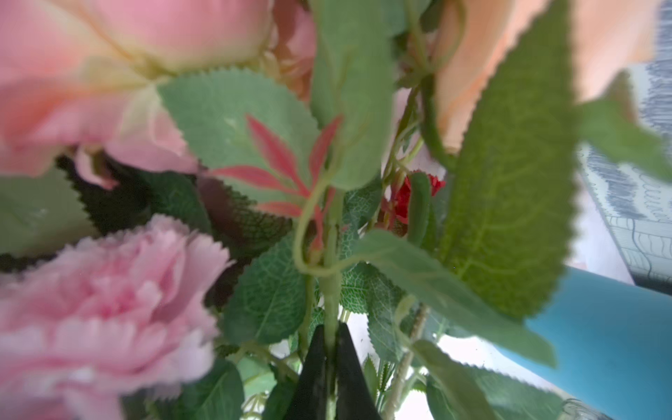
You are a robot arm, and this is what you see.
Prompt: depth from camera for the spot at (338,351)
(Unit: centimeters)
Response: roughly 7.8 centimeters

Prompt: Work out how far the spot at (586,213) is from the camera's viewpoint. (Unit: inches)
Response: roughly 12.3 inches

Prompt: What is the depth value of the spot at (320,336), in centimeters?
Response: roughly 8.4 centimeters

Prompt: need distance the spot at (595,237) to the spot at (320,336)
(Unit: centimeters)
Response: roughly 45.4 centimeters

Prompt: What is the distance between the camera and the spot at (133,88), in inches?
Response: roughly 1.7 inches

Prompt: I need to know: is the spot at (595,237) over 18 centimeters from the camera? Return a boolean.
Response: true

